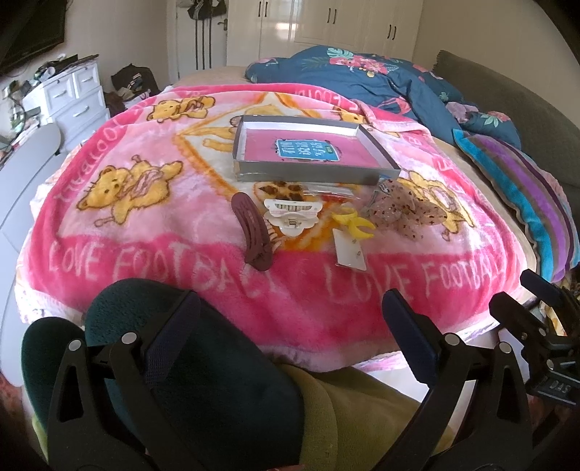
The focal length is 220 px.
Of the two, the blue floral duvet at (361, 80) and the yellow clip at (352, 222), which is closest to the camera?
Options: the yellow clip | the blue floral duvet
the yellow clip
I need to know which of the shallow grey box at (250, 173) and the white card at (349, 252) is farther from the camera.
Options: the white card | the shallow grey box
the shallow grey box
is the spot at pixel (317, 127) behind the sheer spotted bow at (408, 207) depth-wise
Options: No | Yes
Yes
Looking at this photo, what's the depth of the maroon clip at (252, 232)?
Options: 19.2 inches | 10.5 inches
10.5 inches
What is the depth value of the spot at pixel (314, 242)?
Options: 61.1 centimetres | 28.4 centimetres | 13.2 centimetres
28.4 centimetres
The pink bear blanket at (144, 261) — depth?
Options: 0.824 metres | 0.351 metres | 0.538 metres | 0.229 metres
0.229 metres
